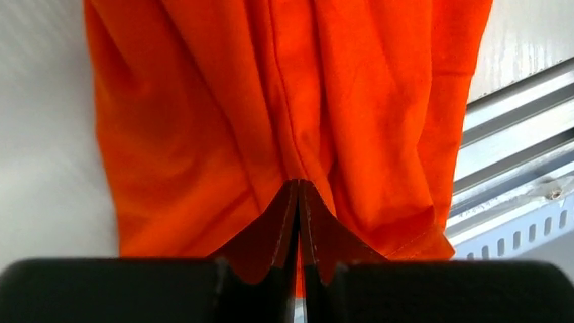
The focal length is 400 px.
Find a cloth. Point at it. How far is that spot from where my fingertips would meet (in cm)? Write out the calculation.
Where the fingertips would meet: pixel (297, 187), depth ≈ 14.9 cm
Cloth: pixel (280, 36), depth ≈ 13.4 cm
Forward = object depth − fingertip depth = 13.4 − 14.9 = -1.5 cm
Right of the fingertips ≈ -0.5 cm
Down from the fingertips ≈ -5.2 cm
Total distance = √(forward² + right² + down²) = √((-1.5)² + (-0.5)² + (-5.2)²) = 5.4 cm
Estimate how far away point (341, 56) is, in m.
0.142
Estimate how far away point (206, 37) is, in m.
0.126
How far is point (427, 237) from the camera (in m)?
0.193
